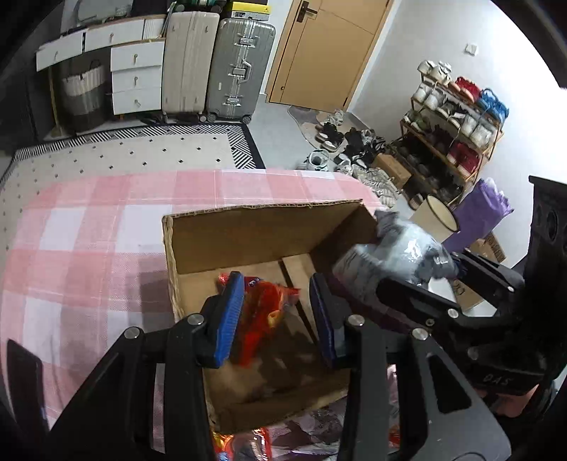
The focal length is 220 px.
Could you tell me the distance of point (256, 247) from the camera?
219 mm

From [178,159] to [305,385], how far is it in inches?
43.33

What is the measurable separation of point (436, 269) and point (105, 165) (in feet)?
4.23

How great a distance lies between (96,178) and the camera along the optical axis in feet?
0.88

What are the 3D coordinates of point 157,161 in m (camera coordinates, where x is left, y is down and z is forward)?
(0.609, -0.308, 0.959)

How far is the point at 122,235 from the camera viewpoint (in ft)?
0.75

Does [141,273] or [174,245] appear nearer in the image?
[174,245]

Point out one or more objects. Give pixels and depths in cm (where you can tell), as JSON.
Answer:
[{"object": "open cardboard box", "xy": [248, 234], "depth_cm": 19.5}, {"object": "shoe rack", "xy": [454, 121]}, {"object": "bin", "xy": [436, 223], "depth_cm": 81.1}, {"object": "pink checked tablecloth", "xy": [89, 227]}, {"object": "red snack bag", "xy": [262, 319], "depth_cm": 16.1}]

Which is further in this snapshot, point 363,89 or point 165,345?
point 363,89

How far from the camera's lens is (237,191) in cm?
33.0

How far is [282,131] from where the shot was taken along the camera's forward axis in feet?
4.86

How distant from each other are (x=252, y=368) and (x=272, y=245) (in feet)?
0.42

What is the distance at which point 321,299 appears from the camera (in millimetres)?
95

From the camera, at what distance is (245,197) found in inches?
12.84

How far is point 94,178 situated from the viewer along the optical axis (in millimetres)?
265

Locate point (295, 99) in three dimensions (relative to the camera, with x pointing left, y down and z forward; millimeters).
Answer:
(-172, -1191, 1878)

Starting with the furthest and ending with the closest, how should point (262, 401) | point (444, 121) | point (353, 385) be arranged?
point (444, 121) → point (262, 401) → point (353, 385)

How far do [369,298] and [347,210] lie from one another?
114 millimetres
